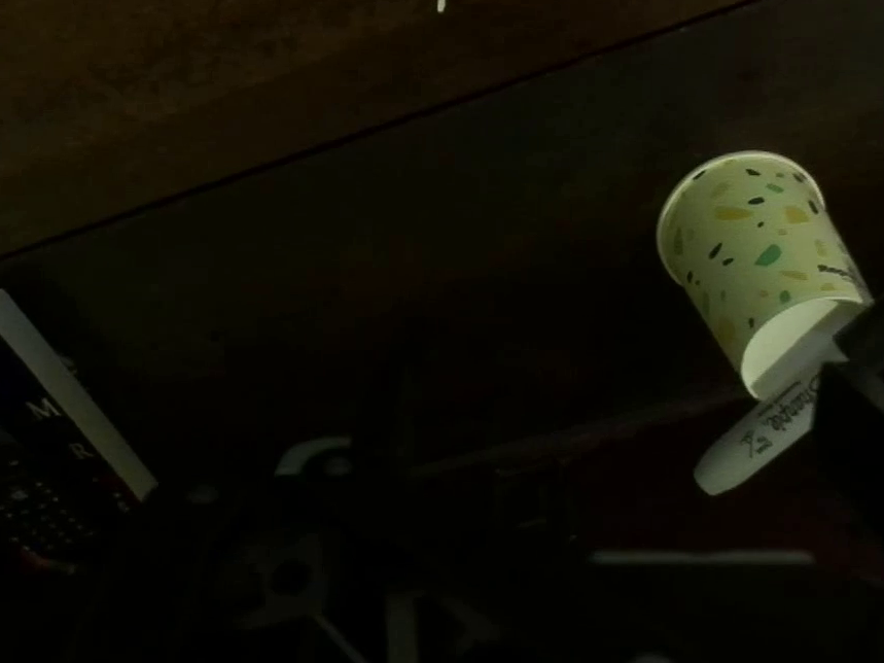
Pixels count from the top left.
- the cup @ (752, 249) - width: 0.072m.
